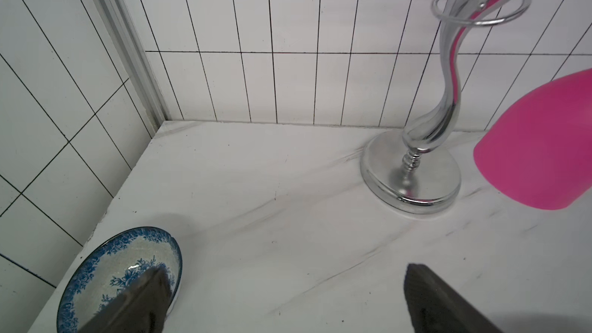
[INFO] depth at the chrome rack located at (410, 180): 37.1 centimeters
[INFO] sideways move to the blue-patterned bowl located at (101, 273): Left by 21.6 centimeters
[INFO] lateral correction for the chrome rack located at (410, 180): Right
[INFO] forward reach from the gripper tips to the blue-patterned bowl located at (101, 273): 14.1 centimeters
